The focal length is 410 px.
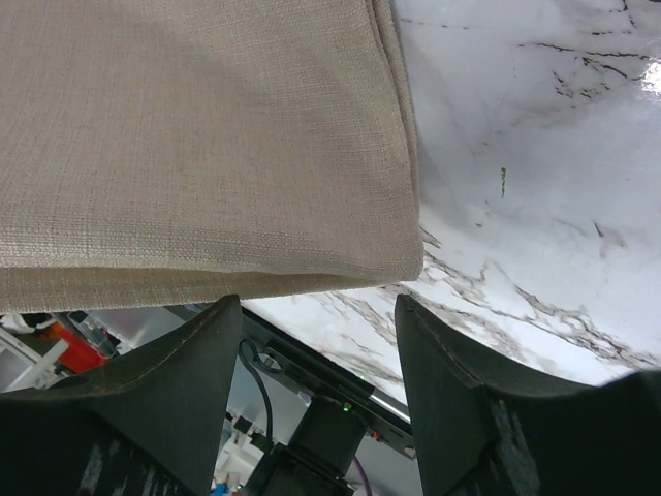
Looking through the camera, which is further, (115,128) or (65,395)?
(115,128)

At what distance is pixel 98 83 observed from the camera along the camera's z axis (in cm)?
11.9

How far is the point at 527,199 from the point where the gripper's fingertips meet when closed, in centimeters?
8.7

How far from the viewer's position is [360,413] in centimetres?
39.4

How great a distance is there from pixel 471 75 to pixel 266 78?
6.6 cm

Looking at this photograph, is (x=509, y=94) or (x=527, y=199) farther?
(x=527, y=199)

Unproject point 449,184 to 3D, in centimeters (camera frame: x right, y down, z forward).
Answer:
(4.6, -2.6, 16.2)

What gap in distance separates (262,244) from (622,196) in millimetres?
118

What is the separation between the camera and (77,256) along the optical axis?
10.3 cm

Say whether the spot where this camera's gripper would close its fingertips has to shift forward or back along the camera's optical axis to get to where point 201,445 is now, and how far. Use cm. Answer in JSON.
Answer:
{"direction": "back", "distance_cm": 4.7}

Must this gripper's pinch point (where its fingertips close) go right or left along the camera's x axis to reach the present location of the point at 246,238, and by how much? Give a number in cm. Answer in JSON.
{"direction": "left", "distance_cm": 2.0}

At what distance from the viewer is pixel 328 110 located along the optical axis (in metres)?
0.141

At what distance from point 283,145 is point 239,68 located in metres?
0.029

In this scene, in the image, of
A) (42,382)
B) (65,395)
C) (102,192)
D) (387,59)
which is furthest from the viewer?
(42,382)

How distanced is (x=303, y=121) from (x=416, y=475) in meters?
0.484

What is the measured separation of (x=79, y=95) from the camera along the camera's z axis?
0.381 ft

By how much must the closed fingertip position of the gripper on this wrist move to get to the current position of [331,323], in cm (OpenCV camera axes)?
(0.4, 3.7, 16.1)

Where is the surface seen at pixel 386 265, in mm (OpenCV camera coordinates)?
(20, 5, 149)

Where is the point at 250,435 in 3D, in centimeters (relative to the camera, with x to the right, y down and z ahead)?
(-17.6, 39.4, 85.8)

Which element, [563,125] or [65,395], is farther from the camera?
[563,125]

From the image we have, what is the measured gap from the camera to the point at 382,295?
245 mm

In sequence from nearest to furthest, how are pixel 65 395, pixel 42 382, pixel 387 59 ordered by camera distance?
1. pixel 65 395
2. pixel 387 59
3. pixel 42 382

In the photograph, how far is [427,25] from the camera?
0.402 feet

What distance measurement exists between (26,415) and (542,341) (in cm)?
21.4

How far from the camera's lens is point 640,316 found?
16.2 cm

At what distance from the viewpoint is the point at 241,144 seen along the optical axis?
0.129 metres
